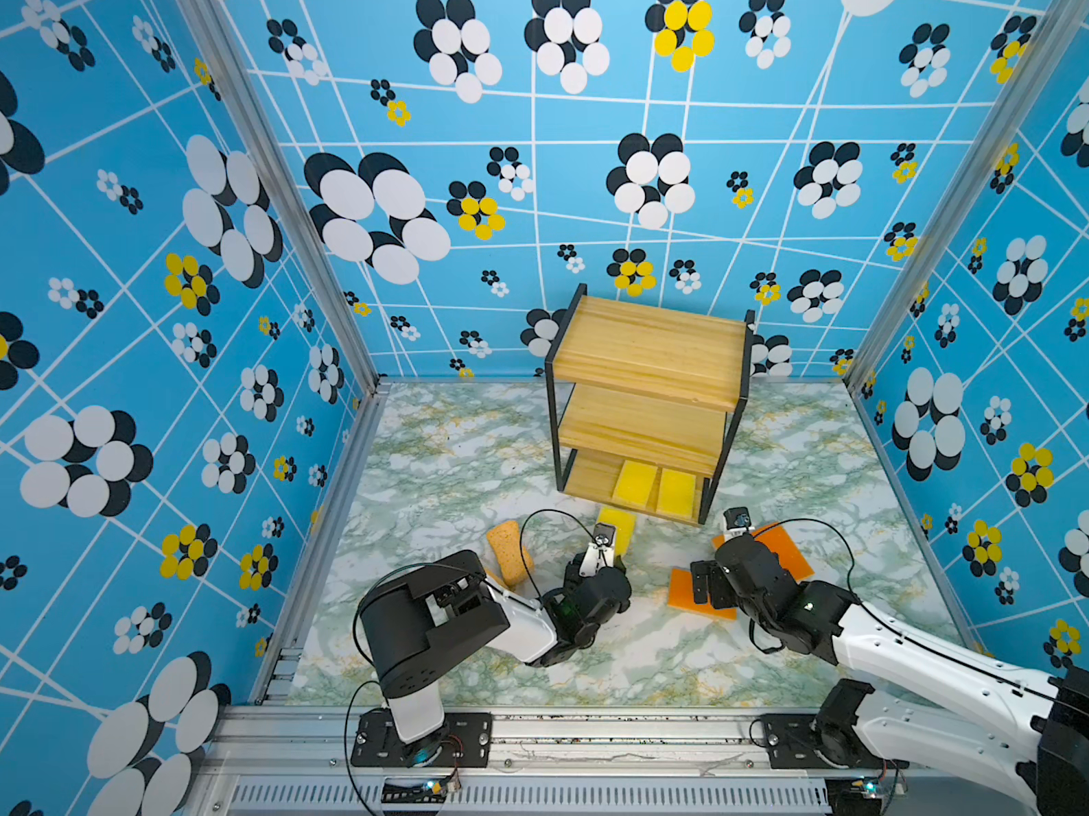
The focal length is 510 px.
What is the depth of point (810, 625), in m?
0.58
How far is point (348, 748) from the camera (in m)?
0.74
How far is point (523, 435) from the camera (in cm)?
112.7
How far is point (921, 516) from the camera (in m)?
1.01
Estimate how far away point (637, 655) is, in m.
0.83
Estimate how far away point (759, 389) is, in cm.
121.5
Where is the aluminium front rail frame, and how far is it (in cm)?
(548, 760), 73.9 cm
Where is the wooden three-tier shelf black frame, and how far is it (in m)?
(629, 382), 0.755 m
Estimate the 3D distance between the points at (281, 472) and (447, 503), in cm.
30.4
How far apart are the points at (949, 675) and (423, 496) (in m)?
0.87
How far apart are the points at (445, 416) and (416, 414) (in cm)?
6.8
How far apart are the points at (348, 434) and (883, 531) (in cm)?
115.8
